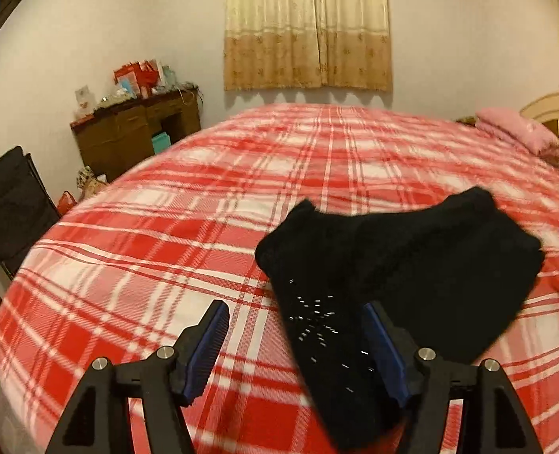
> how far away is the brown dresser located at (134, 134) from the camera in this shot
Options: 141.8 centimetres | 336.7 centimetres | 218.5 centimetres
141.8 centimetres
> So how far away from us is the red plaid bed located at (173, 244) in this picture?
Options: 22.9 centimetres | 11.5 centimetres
22.9 centimetres
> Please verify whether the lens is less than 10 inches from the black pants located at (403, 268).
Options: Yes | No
Yes
